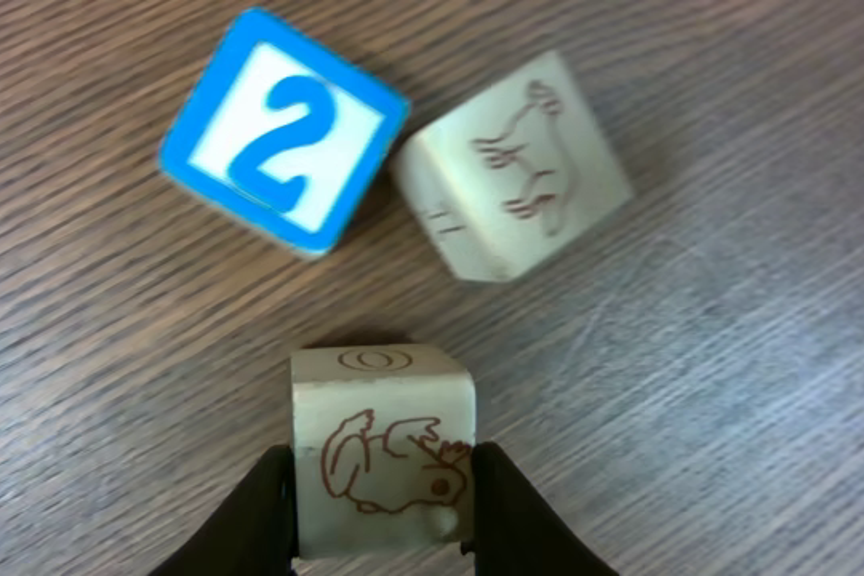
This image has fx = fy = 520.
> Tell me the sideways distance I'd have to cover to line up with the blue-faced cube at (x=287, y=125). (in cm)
Left by 1.5 centimetres.
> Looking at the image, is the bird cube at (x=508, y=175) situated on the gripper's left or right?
Right.
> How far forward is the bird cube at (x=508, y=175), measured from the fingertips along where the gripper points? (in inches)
0.7 inches.
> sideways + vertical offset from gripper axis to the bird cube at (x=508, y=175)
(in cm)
Right by 2.1 centimetres; up by 5.1 centimetres.
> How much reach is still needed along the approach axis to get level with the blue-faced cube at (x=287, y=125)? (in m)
0.013 metres.
